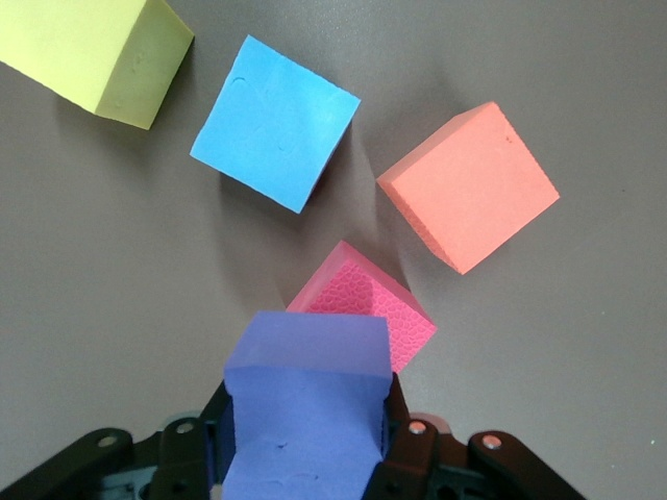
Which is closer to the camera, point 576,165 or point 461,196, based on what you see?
point 461,196

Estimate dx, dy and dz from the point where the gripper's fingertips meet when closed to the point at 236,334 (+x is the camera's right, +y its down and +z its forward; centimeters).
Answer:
(-5.7, -0.9, 10.4)

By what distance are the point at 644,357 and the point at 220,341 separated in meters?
0.294

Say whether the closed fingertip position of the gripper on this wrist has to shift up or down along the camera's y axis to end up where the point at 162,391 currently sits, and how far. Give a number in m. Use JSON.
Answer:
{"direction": "down", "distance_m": 0.031}

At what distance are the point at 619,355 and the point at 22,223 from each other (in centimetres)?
40.6

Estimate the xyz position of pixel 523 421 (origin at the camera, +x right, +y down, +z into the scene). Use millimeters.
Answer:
(134, 120, 287)

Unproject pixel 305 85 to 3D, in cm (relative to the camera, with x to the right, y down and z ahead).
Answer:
(-1.4, -7.8, 18.5)

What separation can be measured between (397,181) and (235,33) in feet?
0.445

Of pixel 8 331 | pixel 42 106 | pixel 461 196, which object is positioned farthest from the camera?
pixel 8 331

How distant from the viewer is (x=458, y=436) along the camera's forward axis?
0.288m

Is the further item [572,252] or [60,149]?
[572,252]

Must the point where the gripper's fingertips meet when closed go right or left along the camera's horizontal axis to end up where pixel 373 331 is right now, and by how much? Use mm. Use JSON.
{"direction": "right", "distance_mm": 25}

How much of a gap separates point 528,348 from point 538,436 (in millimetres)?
70

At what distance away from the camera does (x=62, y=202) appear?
0.815ft

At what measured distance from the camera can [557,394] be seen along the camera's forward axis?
28.4 centimetres

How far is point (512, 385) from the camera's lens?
282 millimetres

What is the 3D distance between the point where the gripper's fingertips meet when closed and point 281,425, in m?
0.030

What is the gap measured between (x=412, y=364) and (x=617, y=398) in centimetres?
15.2

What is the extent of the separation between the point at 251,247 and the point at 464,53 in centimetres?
17.6

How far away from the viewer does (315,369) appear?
0.437 ft

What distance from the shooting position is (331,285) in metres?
0.201

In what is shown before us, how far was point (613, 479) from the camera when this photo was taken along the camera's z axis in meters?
0.298

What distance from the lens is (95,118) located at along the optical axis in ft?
0.788

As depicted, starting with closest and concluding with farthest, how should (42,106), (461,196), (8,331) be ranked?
(461,196) → (42,106) → (8,331)

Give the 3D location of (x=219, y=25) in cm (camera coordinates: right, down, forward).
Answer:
(-6.9, -13.4, 23.4)

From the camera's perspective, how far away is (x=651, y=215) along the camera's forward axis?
0.862ft
